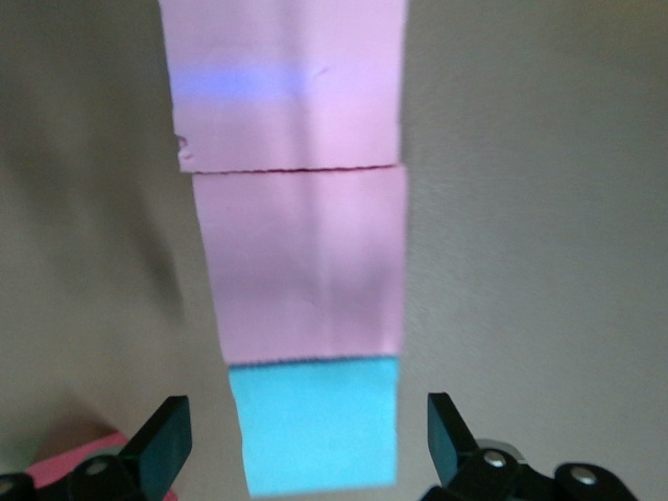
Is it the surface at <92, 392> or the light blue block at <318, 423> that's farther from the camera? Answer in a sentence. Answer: Ranking the surface at <92, 392> and the light blue block at <318, 423> by depth, the farther comes out as the surface at <92, 392>.
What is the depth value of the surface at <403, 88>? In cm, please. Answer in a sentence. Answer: From where the picture was taken, the surface at <403, 88> is about 16.1 cm away.
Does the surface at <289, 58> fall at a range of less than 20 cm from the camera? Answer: yes
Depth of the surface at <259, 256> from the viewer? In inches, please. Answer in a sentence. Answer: The distance from the camera to the surface at <259, 256> is 4.7 in.
